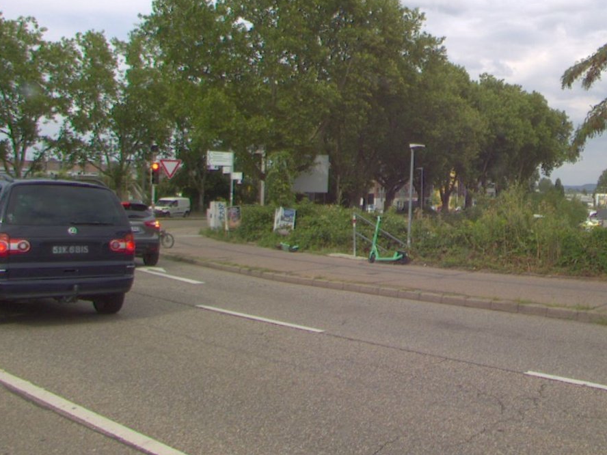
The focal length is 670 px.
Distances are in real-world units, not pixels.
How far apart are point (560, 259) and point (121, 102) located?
203ft

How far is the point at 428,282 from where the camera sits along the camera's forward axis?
12628 millimetres

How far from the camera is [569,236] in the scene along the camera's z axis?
13941 mm

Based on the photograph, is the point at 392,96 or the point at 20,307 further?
the point at 392,96

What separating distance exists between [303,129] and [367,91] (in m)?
4.97

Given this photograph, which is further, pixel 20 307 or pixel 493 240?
pixel 493 240

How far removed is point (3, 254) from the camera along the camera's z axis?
8.50 metres

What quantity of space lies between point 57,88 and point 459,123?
33.0 metres

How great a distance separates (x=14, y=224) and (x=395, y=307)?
522 cm

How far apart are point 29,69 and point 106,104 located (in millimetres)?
14772

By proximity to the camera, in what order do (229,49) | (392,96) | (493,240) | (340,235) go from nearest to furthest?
(493,240) → (340,235) → (229,49) → (392,96)

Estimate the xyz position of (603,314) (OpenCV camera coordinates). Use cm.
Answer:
(410, 118, 871)

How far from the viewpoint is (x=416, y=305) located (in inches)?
422

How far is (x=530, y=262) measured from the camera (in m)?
14.2

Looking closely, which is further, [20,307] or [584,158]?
[584,158]

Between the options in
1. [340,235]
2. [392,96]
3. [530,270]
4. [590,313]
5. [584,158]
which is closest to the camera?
[590,313]

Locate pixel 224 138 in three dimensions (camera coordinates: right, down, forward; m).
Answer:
(-4.77, -5.39, 43.80)

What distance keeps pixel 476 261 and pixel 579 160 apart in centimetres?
355

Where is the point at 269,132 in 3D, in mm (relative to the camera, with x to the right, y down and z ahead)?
(-2124, -6045, 45821)

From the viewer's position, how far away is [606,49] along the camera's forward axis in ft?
41.9

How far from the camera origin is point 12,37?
2115 inches

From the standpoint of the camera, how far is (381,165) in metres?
66.2

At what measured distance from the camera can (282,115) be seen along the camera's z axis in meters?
46.9
